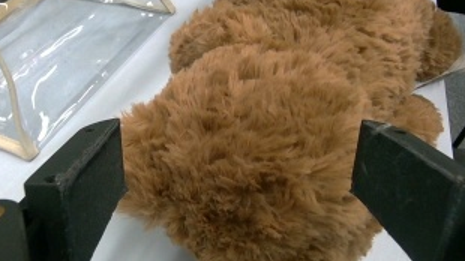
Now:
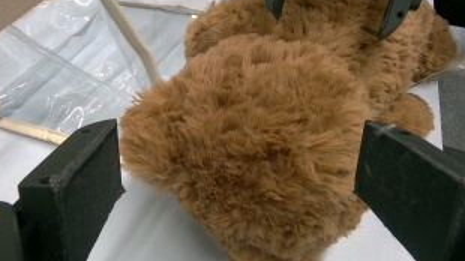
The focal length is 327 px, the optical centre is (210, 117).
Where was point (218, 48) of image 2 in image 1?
[202, 63]
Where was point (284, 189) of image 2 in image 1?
[283, 224]
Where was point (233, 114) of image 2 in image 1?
[220, 141]
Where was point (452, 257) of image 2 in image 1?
on the gripper
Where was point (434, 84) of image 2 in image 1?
[440, 83]
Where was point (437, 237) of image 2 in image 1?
on the gripper
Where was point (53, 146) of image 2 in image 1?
[35, 169]
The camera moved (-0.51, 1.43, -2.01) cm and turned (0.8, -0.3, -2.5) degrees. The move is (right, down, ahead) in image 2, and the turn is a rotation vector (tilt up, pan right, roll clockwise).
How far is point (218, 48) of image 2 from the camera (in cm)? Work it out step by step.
Match in image 1: (202, 63)
Lens distortion: small
With the camera's turn undone = (202, 63) rotated by (-0.8, 0.3, 2.5) degrees = (206, 67)
Parallax in y = 67 - 48 = 19 px
Pixels from centre = 67 - 117 = -50 px
Depth = (focal length * move down - pixels from centre * move ahead) / parallax = (327 * 1.43 - (-50) * (-2.01)) / 19 = (467.61 - 100.5) / 19 = 367.11 / 19 = 19.3 cm
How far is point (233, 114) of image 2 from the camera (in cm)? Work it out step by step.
Match in image 1: (220, 141)
Lens distortion: small
With the camera's turn undone = (220, 141) rotated by (-0.8, 0.3, 2.5) degrees = (221, 146)
Parallax in y = 146 - 114 = 32 px
Pixels from centre = 146 - 117 = 29 px
Depth = (focal length * move down - pixels from centre * move ahead) / parallax = (327 * 1.43 - 29 * (-2.01)) / 32 = (467.61 - (-58.29)) / 32 = 525.9 / 32 = 16.4 cm
